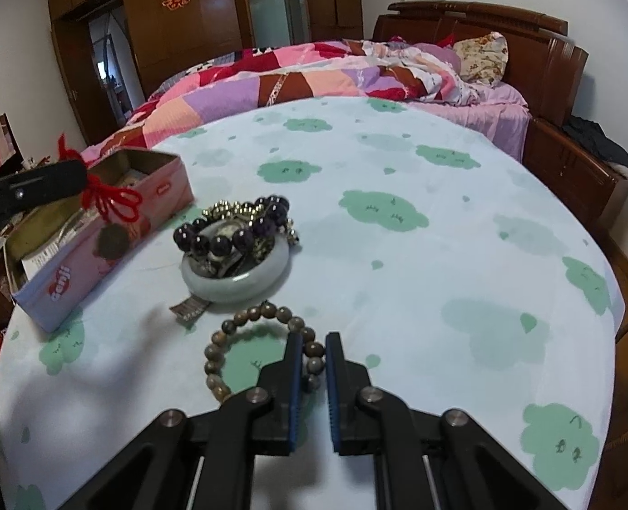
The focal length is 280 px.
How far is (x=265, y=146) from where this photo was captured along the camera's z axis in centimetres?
31.3

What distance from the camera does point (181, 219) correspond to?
234 millimetres

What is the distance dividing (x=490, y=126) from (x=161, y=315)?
126.5 centimetres

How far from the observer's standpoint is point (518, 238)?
0.169 metres

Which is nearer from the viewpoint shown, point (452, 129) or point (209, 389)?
point (209, 389)

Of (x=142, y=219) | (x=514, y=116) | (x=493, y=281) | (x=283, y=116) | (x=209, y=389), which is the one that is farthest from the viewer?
(x=514, y=116)

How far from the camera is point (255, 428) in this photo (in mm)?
66

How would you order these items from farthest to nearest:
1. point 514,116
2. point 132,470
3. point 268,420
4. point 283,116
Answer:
1. point 514,116
2. point 283,116
3. point 268,420
4. point 132,470

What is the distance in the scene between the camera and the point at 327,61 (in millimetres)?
950

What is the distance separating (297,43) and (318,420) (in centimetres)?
391.0

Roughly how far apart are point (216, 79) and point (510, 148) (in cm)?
130.1

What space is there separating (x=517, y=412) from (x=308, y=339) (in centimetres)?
11.2

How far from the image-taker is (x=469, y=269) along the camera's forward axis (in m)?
0.158

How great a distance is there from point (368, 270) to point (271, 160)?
17.8 centimetres

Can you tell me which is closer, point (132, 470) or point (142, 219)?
point (132, 470)

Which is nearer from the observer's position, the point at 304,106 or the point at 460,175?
the point at 460,175

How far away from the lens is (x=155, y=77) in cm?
229.0

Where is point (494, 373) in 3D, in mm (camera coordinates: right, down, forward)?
(91, 58, 108)

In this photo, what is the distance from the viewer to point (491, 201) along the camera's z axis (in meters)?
0.202

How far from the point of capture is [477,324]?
0.130m

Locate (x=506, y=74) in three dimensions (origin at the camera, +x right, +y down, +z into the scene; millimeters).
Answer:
(1016, -978, 971)

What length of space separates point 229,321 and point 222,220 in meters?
0.085

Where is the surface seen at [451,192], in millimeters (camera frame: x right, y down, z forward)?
(118, -55, 216)
